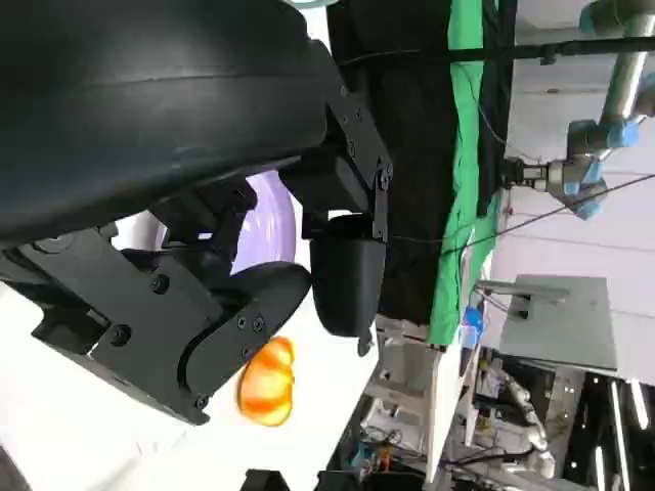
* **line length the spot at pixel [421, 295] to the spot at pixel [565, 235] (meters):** 1.04
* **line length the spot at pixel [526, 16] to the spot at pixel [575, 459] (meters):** 4.06
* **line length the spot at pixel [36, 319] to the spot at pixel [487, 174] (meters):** 1.11
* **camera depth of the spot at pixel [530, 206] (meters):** 1.73
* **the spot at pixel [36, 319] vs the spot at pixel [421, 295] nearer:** spot at pixel [36, 319]
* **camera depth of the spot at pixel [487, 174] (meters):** 1.14
